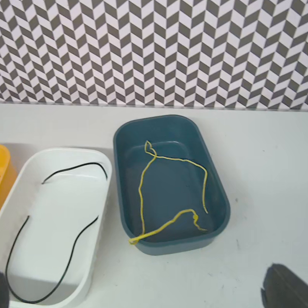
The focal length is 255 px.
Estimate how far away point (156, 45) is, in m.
0.543
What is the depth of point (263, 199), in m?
0.467
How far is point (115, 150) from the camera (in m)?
0.498
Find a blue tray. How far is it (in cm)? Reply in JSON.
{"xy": [226, 209], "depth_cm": 40.2}
